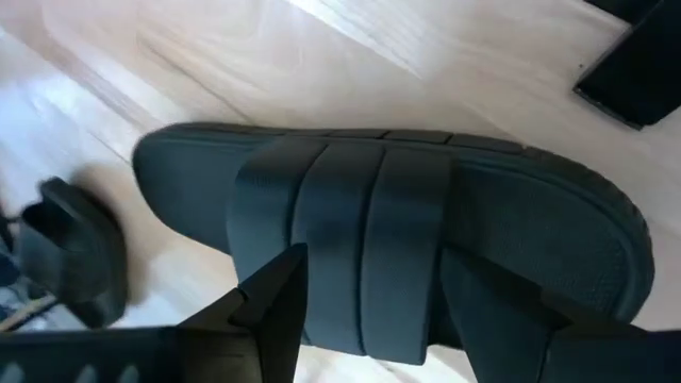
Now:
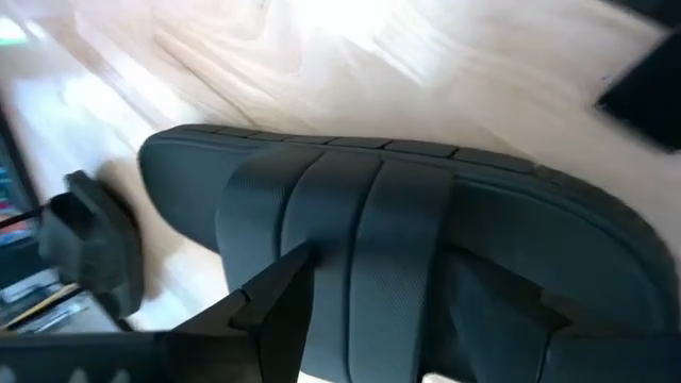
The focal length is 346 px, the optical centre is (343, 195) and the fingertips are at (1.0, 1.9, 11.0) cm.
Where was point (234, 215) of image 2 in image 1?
[244, 212]
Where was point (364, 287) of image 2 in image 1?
[373, 272]
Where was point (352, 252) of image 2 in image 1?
[362, 242]
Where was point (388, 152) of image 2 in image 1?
[388, 141]
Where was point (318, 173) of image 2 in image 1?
[325, 165]
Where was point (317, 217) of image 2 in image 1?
[325, 210]
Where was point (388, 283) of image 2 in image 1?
[395, 267]
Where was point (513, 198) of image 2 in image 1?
[505, 174]
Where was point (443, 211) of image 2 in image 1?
[445, 195]
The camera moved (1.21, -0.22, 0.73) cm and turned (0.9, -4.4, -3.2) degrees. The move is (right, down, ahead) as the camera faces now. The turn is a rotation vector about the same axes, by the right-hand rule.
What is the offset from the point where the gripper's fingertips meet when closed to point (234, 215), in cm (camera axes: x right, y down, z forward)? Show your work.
Same point in image 1: (244, 212)
Lens distortion: small
Without the rotation = (244, 212) rotated by (-0.9, 4.4, 3.2) degrees = (271, 212)
Disparity in x = 271 - 234 = 37 px
Pixels from centre = 271 - 343 = -72 px
Depth = (focal length * move right - pixels from centre * move ahead) / disparity = (346 * 1.21 - (-72) * 0.73) / 37 = (418.66 - (-52.56)) / 37 = 471.22 / 37 = 12.7 cm
Right of the camera = (x - centre x) * depth / focal length = (234 - 343) * 12.7 / 346 = -4.0 cm
Down from the camera = (y - centre y) * depth / focal length = (215 - 195) * 12.7 / 346 = 0.7 cm
From the fingertips = (right, down, depth) - fingertips = (-4.0, 0.7, 12.7) - (1.0, 1.9, 11.0) = (-5.0, -1.2, 1.7) cm
Between the fingers? no
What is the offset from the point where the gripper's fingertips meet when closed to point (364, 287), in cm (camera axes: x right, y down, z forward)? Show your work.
Same point in image 1: (373, 272)
Lens distortion: small
Without the rotation = (373, 272) rotated by (-0.9, 4.4, 3.2) degrees = (396, 281)
Disparity in x = 396 - 364 = 32 px
Pixels from centre = 396 - 343 = 53 px
Depth = (focal length * move right - pixels from centre * move ahead) / disparity = (346 * 1.21 - 53 * 0.73) / 32 = (418.66 - 38.69) / 32 = 379.97 / 32 = 11.9 cm
Right of the camera = (x - centre x) * depth / focal length = (364 - 343) * 11.9 / 346 = 0.7 cm
Down from the camera = (y - centre y) * depth / focal length = (287 - 195) * 11.9 / 346 = 3.2 cm
From the fingertips = (right, down, depth) - fingertips = (0.7, 3.2, 11.9) - (1.0, 1.9, 11.0) = (-0.3, 1.3, 0.9) cm
Between the fingers? maybe
